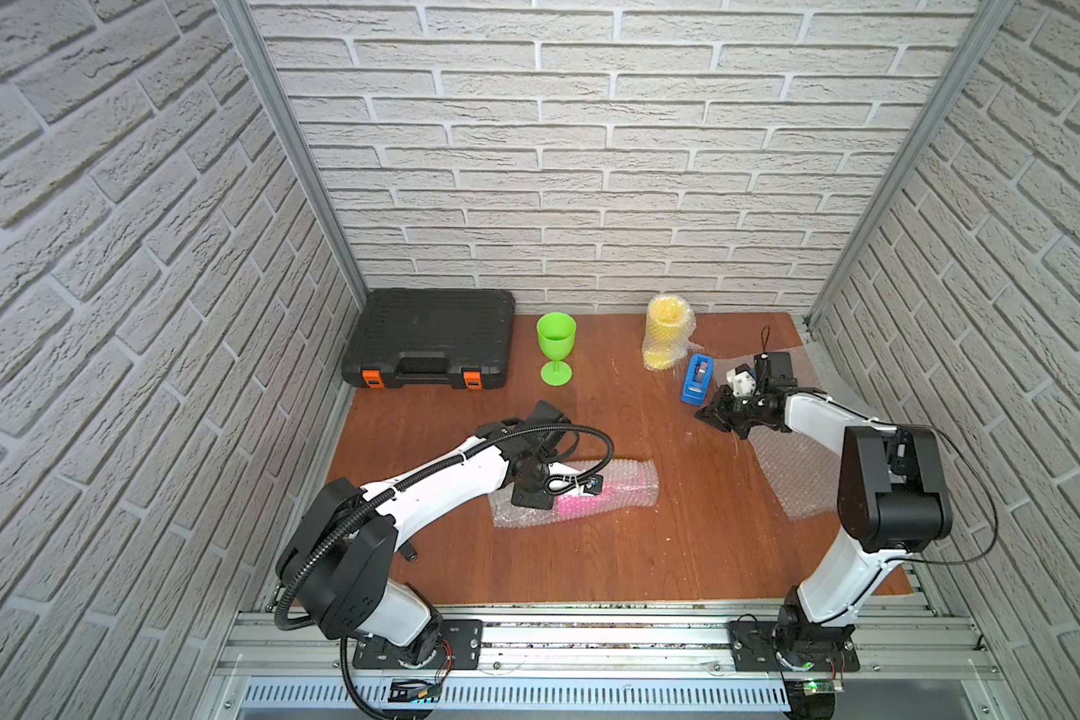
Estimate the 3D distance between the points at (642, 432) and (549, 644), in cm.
44.3
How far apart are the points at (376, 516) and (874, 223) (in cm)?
110.9
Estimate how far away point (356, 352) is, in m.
1.045
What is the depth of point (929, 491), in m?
0.504
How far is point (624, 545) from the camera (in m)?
0.861
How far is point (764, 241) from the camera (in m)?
1.096
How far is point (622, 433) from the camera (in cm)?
101.2
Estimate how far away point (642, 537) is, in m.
0.872
